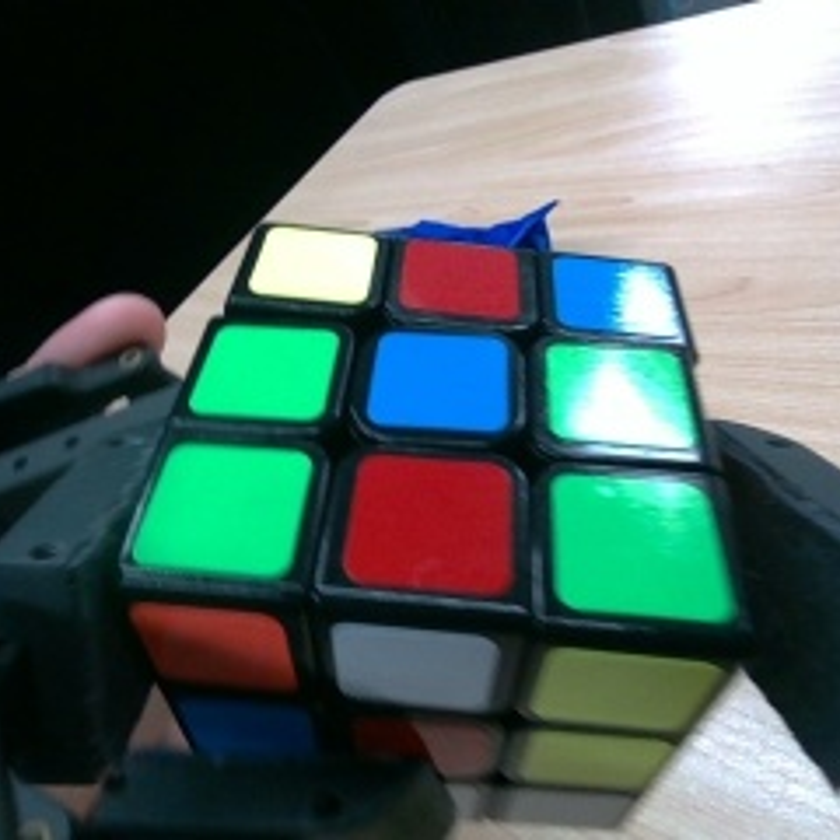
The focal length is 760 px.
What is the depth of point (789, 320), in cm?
26.8
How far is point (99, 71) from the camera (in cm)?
105.3
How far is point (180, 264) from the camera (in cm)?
116.2
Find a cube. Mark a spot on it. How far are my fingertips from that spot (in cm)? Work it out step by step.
Where the fingertips would meet: pixel (435, 464), depth ≈ 11.2 cm
Cube: pixel (432, 526), depth ≈ 6.9 cm
Forward = object depth − fingertip depth = 6.9 − 11.2 = -4.3 cm
Right of the fingertips ≈ -0.4 cm
Down from the fingertips ≈ 0.3 cm
Distance = √(forward² + right² + down²) = √((-4.3)² + (-0.4)² + 0.3²) = 4.3 cm
